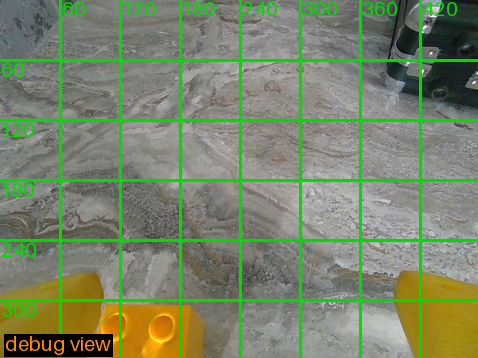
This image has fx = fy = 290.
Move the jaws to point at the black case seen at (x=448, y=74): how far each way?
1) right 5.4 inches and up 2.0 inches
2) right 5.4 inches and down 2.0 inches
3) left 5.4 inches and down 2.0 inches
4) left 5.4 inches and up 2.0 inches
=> 1
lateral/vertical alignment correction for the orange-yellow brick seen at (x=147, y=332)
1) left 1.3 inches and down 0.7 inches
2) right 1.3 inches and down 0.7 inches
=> 1
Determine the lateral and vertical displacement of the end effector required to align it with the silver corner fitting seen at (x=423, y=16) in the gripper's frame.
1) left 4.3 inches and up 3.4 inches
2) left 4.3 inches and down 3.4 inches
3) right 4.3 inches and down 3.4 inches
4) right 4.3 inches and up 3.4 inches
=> 4
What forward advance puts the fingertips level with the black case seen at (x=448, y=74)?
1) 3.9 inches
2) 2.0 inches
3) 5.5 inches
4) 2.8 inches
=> 3
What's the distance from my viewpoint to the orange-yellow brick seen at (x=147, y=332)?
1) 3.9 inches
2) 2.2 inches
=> 1
